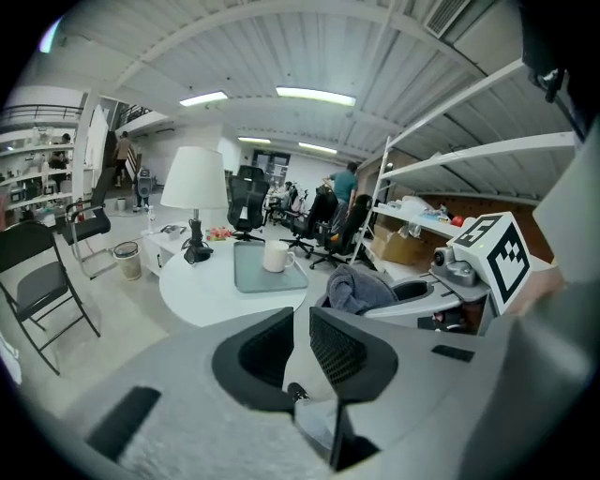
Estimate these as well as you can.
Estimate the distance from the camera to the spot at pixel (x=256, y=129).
401 centimetres
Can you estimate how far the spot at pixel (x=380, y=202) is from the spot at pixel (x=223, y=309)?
201 centimetres
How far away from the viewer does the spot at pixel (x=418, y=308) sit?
10 centimetres
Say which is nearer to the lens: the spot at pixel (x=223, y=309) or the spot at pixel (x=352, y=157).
the spot at pixel (x=223, y=309)
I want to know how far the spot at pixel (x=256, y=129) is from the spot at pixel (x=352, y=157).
345 centimetres
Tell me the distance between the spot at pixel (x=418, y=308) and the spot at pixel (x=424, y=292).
5 centimetres
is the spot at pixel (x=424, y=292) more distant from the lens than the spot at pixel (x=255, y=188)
nope
